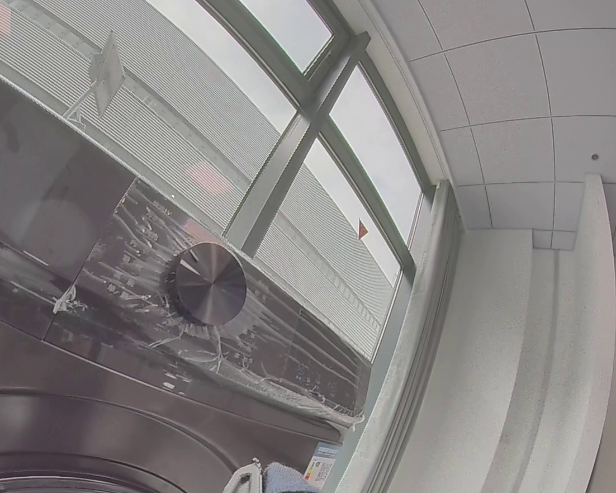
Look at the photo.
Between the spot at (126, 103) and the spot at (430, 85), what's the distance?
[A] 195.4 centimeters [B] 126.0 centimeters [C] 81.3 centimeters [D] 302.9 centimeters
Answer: A
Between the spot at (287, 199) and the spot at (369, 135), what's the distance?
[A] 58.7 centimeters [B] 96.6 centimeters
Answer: B
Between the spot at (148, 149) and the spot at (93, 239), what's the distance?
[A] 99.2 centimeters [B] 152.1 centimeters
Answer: A
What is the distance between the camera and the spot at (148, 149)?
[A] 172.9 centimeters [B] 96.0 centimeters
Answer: B
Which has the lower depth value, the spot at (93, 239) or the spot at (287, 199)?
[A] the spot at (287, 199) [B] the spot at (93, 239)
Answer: B
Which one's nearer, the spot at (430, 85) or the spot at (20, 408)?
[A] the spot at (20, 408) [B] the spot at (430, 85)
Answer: A
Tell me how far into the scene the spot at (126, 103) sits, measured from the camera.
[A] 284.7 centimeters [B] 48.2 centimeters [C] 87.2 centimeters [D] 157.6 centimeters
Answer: C
